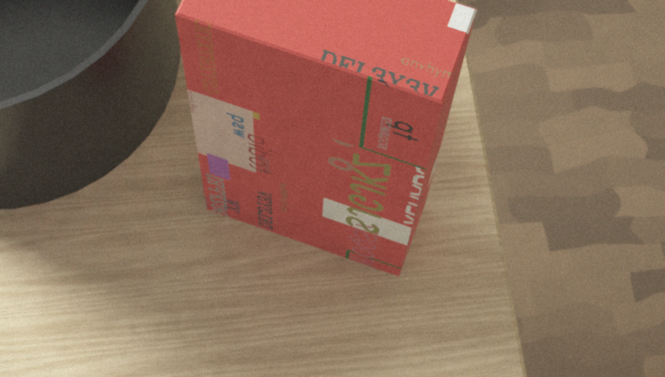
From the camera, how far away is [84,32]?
1.852ft

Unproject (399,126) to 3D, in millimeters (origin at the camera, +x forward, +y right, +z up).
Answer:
(398, 23, 21)

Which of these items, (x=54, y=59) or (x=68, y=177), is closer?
(x=68, y=177)

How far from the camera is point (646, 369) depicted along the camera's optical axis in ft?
4.623

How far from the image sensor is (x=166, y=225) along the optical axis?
530 millimetres

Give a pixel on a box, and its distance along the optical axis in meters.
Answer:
(323, 115), 0.410 meters

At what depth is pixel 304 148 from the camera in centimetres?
44.0

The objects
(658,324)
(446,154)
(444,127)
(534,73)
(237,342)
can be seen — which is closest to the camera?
(444,127)

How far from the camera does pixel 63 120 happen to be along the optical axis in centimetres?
47.4

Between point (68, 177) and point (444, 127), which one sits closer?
point (444, 127)

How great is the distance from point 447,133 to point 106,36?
0.170 m

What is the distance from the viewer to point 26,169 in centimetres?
49.6

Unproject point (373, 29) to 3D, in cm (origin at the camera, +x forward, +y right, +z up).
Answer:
(38.4, 1.3, 5.2)

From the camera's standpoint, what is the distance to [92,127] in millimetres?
494

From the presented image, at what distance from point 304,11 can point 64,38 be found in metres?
0.214

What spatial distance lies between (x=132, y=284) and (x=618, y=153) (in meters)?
1.113

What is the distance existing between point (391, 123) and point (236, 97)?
0.199 feet

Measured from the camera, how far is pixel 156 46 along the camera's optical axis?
502 mm
